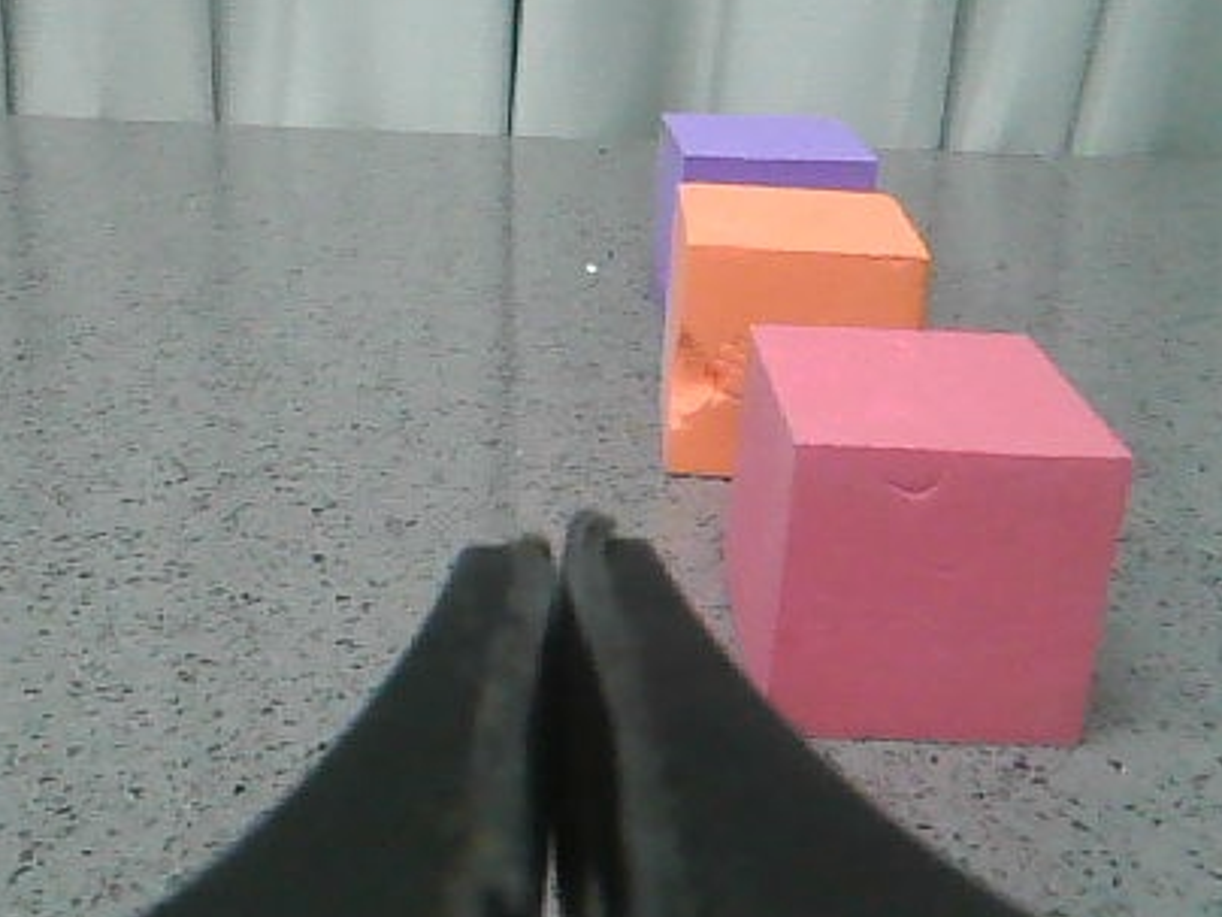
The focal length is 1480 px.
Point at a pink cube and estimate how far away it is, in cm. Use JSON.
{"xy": [930, 491], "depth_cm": 26.0}
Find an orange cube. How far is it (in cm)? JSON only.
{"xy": [763, 255], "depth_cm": 35.8}
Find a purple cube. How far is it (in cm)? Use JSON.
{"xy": [703, 143], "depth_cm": 46.9}
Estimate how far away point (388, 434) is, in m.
0.394
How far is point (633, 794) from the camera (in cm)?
8.1
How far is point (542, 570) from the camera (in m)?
0.115
